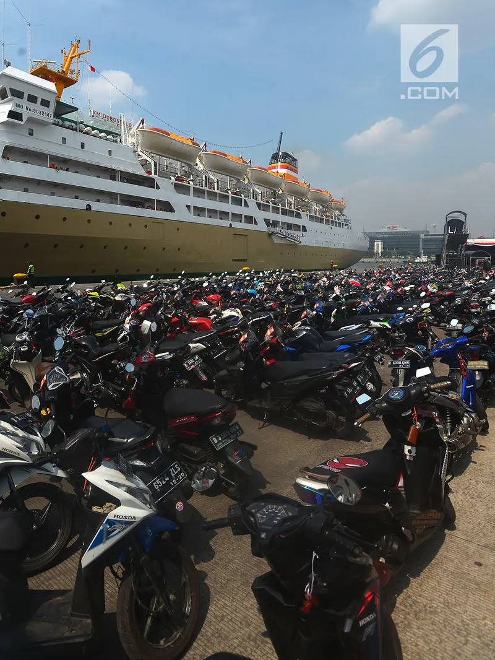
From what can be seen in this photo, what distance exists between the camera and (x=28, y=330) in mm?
5711

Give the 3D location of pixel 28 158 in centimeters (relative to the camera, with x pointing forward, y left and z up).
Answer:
(2045, 1179, 922)

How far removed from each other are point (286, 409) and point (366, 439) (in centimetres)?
94

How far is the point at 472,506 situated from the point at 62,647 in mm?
2860

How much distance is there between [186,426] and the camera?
3100mm

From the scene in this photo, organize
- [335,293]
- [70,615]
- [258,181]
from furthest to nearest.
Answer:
[258,181], [335,293], [70,615]

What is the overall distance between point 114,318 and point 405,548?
791 cm

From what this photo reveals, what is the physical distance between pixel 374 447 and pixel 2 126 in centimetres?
2350

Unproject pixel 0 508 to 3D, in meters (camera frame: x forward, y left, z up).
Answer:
(2.33, 1.52, -1.09)

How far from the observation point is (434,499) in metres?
2.53

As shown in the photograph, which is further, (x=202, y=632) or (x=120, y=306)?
(x=120, y=306)

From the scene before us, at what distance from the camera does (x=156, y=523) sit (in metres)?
1.88

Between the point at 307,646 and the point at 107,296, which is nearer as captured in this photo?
the point at 307,646

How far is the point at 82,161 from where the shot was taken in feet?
73.7

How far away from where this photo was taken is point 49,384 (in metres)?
3.12

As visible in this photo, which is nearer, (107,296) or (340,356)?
(340,356)

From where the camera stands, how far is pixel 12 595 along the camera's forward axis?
1.87 m

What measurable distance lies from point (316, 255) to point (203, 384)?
39.9 metres

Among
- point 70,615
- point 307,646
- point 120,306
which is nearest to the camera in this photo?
point 307,646

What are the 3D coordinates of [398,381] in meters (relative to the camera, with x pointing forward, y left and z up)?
(4.84, -1.92, -0.65)

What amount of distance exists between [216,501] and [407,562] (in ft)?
4.99

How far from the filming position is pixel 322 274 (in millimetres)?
20844

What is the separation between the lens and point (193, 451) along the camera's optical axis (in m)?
3.12
